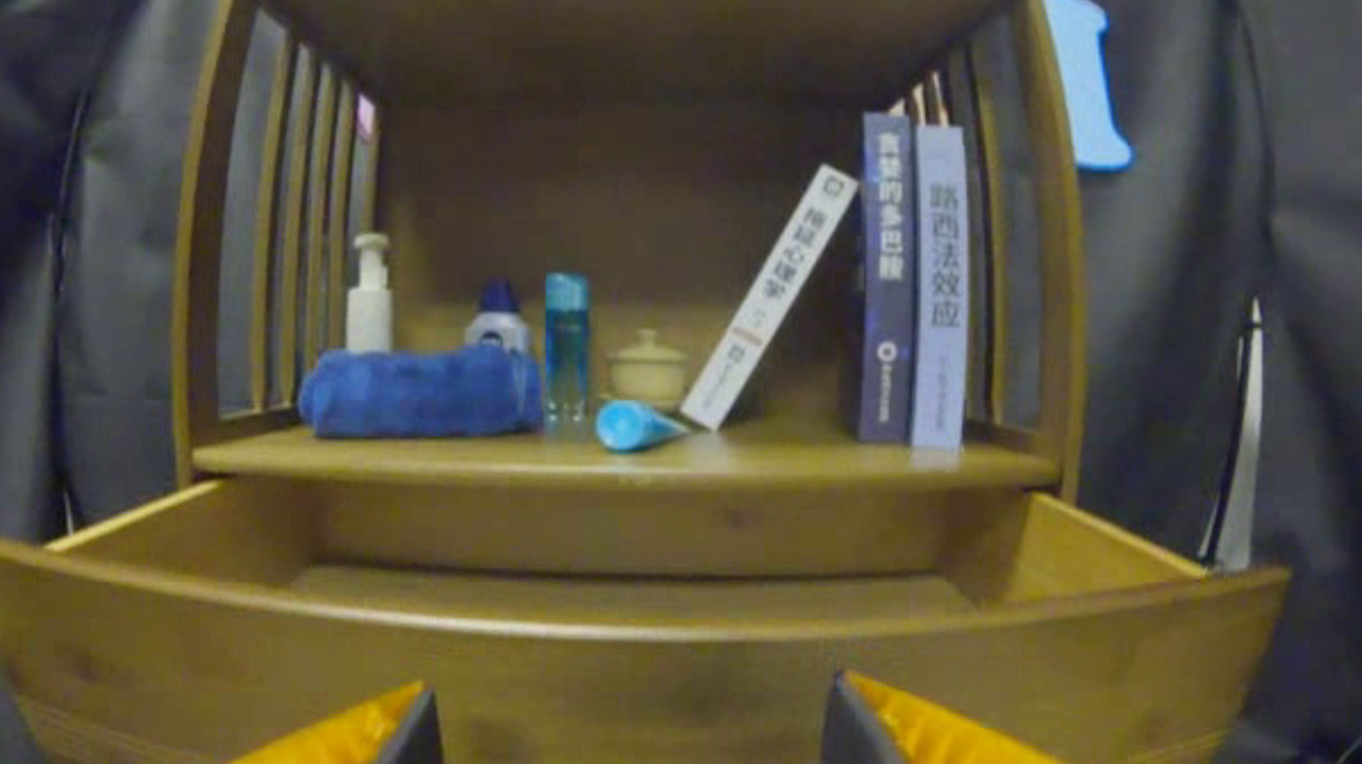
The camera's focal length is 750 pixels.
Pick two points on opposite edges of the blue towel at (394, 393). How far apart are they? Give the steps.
Physical size ≈ 16.8 cm
Endpoints: (298, 397), (537, 389)
Apparent size = √((537 − 298)² + (397 − 389)²) = 239 px
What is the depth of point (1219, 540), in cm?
98.7
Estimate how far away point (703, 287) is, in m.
0.736
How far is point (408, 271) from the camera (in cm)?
72.6
